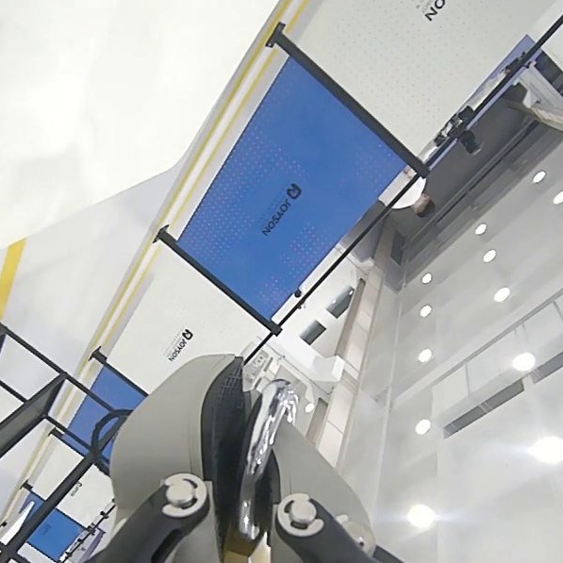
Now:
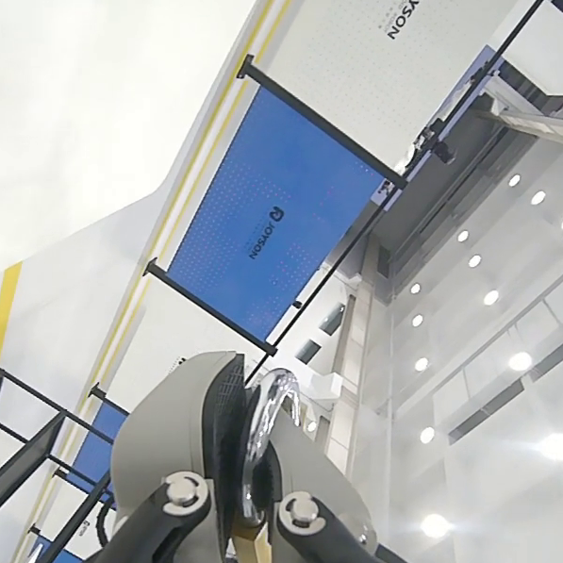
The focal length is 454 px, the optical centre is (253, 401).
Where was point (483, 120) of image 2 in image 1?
[514, 111]
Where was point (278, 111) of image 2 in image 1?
[305, 85]
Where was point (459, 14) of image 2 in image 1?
[500, 1]
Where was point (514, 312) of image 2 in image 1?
[523, 312]
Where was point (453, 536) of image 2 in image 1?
[437, 526]
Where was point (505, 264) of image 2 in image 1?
[519, 262]
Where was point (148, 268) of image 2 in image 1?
[159, 235]
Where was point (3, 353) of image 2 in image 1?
[7, 309]
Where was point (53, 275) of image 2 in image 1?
[62, 235]
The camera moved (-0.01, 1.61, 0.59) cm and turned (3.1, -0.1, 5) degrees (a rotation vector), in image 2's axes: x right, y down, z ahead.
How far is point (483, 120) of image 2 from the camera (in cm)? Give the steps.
Match in image 1: (514, 111)
Lens distortion: too large to triangulate
Estimated depth ≈ 719.0 cm
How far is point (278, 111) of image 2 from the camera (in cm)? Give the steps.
Match in image 1: (305, 85)
Lens distortion: too large to triangulate
Estimated depth ≈ 286.2 cm
